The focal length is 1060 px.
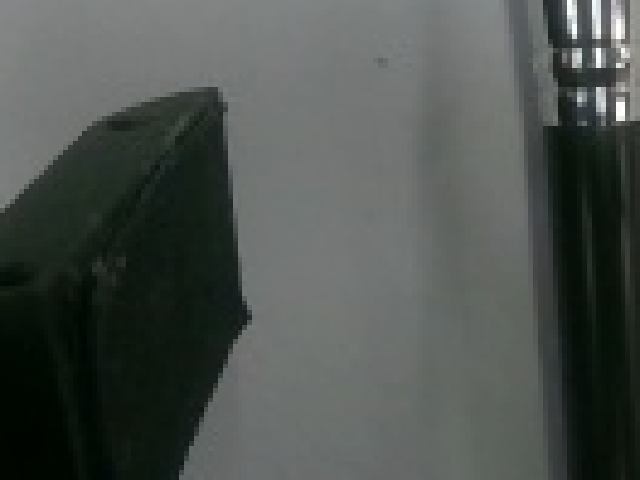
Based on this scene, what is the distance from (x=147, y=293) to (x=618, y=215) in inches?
2.29

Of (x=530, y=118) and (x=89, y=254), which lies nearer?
(x=89, y=254)

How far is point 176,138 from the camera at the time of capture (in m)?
0.095

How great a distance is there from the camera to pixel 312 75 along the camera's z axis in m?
0.129

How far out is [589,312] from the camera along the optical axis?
0.401 ft

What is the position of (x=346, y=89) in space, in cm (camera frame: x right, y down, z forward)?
(0.4, -1.8, 12.9)

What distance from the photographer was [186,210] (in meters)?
0.096

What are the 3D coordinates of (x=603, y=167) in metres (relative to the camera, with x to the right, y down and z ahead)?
(0.033, -0.008, 0.118)

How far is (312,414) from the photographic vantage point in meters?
0.139

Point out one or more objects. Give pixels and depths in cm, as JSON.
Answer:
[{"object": "makeup brush", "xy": [598, 336], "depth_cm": 12.2}]

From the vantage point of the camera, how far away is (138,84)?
0.132m

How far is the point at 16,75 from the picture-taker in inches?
5.28

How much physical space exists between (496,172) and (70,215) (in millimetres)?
61

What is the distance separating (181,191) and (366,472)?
0.195ft

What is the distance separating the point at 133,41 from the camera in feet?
0.431

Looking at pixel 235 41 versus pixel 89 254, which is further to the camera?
pixel 235 41
